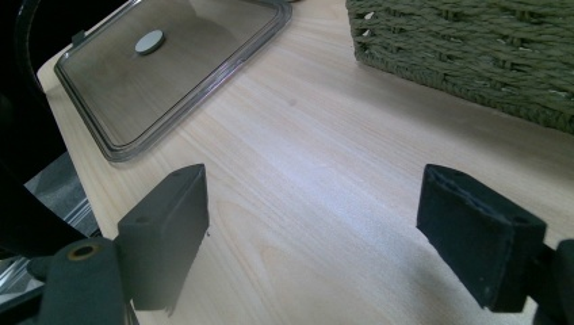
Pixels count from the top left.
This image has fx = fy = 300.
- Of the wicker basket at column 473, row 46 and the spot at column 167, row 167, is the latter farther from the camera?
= Yes
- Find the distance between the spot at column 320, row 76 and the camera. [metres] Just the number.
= 0.205
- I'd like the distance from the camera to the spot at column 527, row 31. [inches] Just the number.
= 4.5
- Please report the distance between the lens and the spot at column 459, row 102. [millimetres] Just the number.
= 156
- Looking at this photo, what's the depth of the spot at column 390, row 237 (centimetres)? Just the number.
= 13.1
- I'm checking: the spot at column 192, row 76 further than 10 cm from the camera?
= Yes
